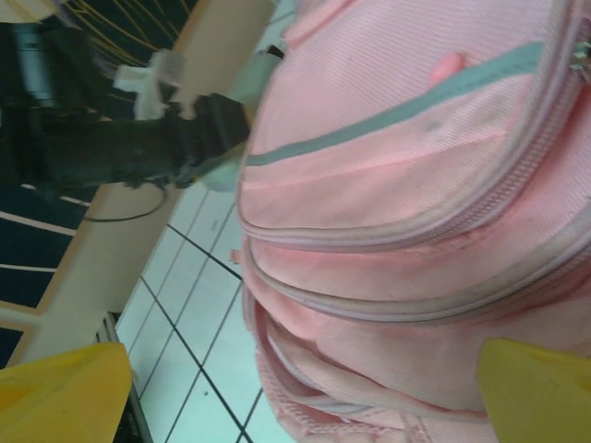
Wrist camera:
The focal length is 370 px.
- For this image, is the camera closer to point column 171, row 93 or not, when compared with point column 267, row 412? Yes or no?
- no
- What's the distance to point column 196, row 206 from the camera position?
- 22.1 inches
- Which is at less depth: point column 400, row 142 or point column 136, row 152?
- point column 400, row 142
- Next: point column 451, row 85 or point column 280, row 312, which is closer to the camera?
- point column 451, row 85
